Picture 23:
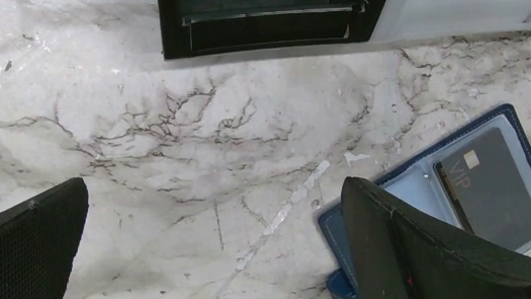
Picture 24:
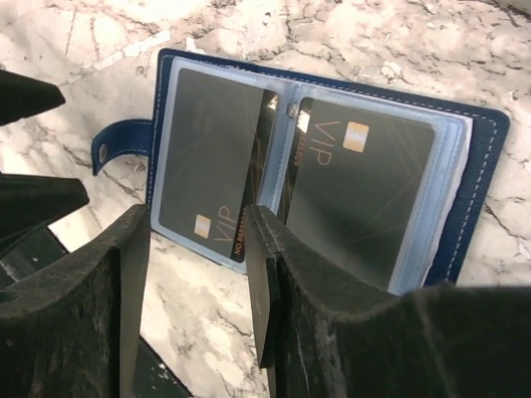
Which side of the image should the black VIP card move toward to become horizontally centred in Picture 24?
left

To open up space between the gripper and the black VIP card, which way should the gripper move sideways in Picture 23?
left

